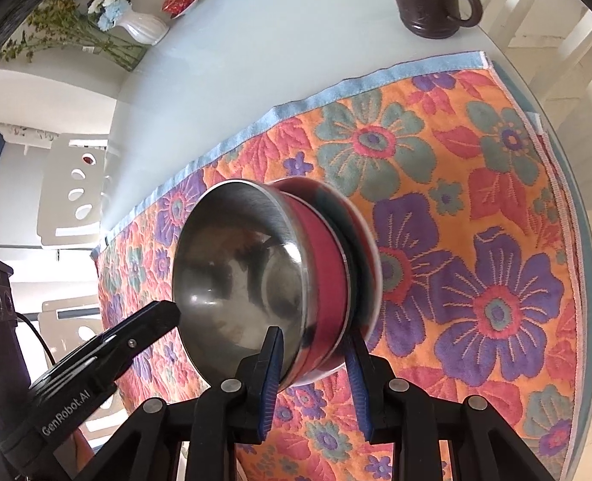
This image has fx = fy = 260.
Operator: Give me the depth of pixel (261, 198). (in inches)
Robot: Around 5.2 inches.
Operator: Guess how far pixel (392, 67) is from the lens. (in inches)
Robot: I'd estimate 7.9 inches.
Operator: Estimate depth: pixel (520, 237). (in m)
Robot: Maybe 0.138 metres.
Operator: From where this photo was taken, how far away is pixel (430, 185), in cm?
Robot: Its depth is about 17.5 centimetres.
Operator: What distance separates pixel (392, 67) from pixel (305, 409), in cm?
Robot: It comes to 33.3 centimetres.
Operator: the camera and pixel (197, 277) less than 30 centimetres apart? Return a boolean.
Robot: True
